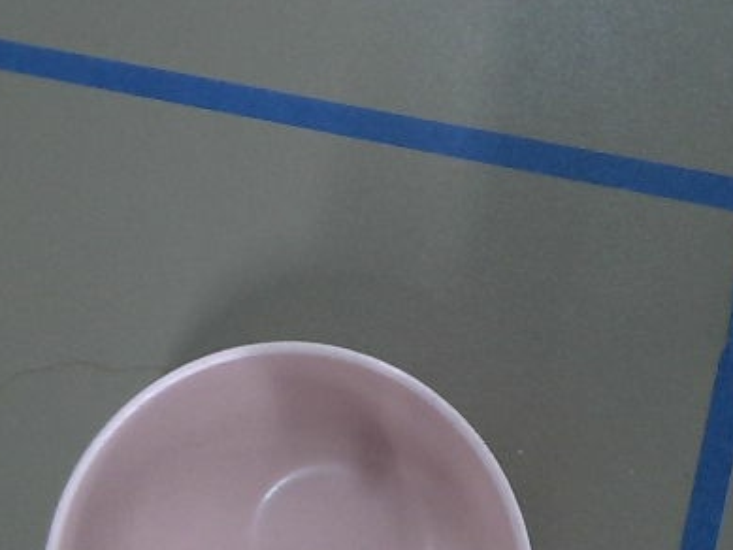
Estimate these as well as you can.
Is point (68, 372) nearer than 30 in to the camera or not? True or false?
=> true
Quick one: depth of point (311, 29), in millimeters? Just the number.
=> 287
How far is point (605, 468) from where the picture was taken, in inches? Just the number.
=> 10.2
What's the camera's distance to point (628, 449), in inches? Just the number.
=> 10.2
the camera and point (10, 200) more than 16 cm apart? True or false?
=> true
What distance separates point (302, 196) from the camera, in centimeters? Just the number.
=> 28.2
